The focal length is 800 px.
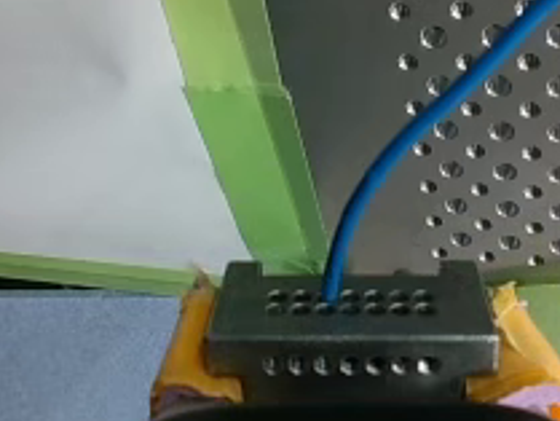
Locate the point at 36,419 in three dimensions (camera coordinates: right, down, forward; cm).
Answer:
(-15.7, 13.5, 53.8)

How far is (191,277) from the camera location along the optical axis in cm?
43.3

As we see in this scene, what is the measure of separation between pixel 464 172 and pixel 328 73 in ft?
0.216

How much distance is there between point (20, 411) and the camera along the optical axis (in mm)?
537

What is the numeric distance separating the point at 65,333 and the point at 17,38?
21.5 centimetres

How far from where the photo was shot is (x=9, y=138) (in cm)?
39.0

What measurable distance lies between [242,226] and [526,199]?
0.134 meters

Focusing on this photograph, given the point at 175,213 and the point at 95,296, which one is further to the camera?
the point at 95,296

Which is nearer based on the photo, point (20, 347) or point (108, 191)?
point (108, 191)

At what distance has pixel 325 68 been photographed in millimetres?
290

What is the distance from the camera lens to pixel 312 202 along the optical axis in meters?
0.348

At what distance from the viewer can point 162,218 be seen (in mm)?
397

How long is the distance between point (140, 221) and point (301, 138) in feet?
0.389

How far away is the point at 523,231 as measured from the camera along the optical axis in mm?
320

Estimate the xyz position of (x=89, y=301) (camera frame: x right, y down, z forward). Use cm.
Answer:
(-11.0, 5.3, 47.8)

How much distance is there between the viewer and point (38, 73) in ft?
1.137

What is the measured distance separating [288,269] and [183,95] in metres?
0.110

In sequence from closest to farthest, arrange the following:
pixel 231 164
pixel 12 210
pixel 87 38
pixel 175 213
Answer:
pixel 87 38
pixel 231 164
pixel 175 213
pixel 12 210

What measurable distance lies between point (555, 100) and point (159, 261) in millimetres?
234

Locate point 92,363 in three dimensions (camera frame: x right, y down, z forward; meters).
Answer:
(-0.114, 0.093, 0.503)

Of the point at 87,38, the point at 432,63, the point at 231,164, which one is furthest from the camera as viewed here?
the point at 231,164

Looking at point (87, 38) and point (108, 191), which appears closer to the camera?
point (87, 38)

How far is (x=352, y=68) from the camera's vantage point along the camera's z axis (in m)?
0.286
